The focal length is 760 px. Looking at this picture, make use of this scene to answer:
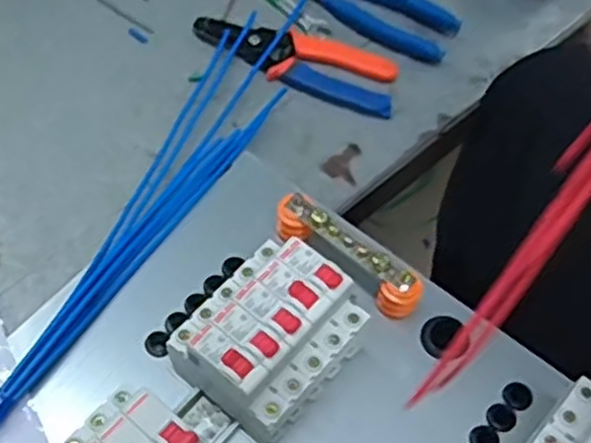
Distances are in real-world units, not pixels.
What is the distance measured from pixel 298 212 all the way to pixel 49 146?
0.197 metres

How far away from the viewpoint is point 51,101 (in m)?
0.574

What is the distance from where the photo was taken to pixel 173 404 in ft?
1.459

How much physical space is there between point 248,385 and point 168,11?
1.187ft

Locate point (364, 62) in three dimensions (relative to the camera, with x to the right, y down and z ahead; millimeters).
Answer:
(52, -122, 619)

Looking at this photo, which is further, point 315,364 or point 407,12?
point 407,12

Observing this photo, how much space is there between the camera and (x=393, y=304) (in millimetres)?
476

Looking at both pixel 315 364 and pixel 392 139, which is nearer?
pixel 315 364

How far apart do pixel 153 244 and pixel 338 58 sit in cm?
22.0

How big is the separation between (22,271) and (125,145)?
0.123 meters

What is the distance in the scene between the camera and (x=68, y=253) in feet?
1.660

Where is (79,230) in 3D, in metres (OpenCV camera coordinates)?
(-0.151, 0.007, 0.518)

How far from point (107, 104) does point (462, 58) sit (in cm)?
28.6

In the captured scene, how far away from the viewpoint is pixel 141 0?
63.5 centimetres

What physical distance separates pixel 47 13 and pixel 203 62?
0.447 ft

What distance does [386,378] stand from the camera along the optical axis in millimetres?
465

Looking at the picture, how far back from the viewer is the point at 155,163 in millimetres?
553

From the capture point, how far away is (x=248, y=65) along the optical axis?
23.90 inches

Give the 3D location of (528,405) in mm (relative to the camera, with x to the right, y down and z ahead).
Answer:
(140, 113, 464)

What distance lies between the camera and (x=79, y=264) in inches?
19.78
